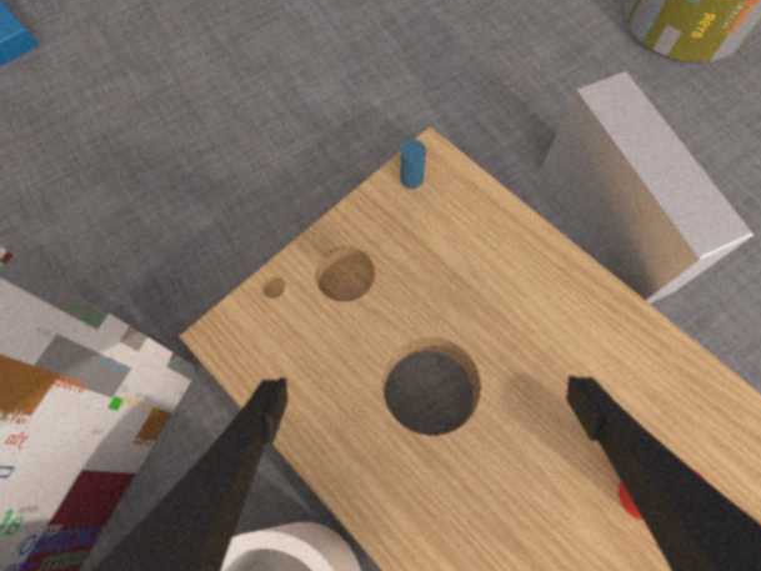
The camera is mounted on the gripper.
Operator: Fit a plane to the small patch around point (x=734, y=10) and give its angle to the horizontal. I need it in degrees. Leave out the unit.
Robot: 90
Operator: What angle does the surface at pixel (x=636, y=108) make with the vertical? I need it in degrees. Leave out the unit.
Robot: 90
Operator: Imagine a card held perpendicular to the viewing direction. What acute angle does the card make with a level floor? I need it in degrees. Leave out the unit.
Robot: 21
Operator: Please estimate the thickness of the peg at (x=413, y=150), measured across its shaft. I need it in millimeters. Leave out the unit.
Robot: 11
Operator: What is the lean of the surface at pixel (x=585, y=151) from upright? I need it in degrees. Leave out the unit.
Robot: 0
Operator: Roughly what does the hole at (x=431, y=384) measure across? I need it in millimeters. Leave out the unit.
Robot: 40
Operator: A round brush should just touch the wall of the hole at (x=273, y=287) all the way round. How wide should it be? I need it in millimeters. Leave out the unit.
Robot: 10
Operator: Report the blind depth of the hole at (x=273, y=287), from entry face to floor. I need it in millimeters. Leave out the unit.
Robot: 6
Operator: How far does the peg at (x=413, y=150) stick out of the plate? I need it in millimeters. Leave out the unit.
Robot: 23
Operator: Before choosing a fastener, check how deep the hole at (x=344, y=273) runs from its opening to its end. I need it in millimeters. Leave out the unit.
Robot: 19
